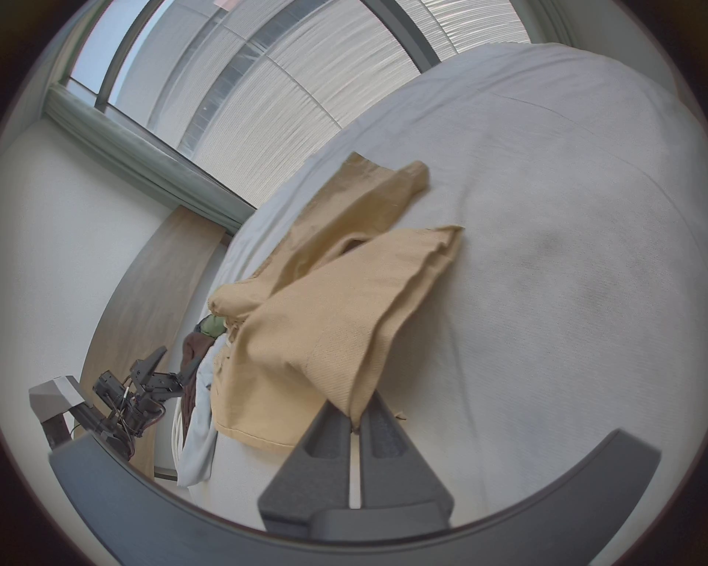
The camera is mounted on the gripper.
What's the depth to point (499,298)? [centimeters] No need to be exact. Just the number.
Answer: 10
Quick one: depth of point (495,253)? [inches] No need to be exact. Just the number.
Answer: 5
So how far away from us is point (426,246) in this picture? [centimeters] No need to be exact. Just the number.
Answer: 11
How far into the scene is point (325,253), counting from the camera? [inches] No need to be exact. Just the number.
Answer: 9
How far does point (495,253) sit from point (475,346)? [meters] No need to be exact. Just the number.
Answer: 0.07
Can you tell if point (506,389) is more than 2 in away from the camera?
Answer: yep
